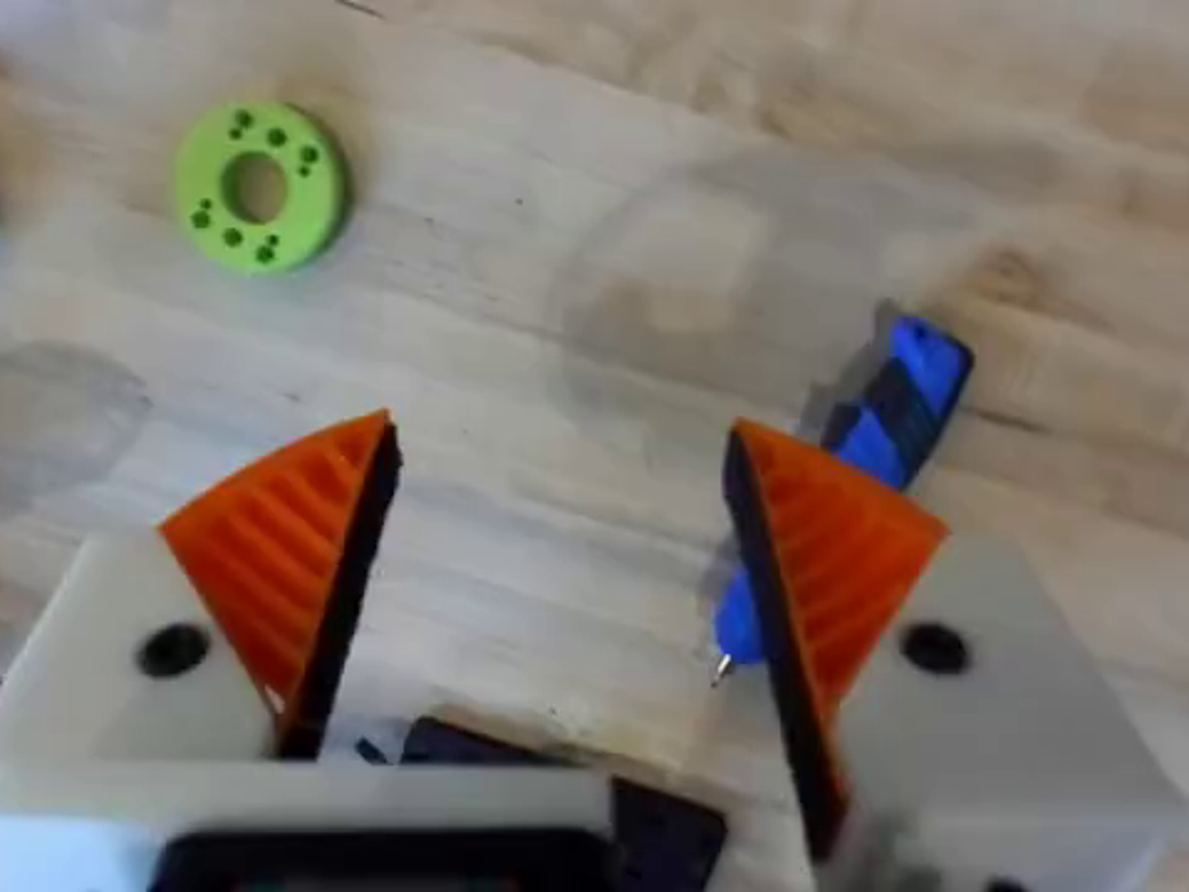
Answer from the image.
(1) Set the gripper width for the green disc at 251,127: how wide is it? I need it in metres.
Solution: 0.091
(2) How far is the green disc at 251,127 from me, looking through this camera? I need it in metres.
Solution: 0.471
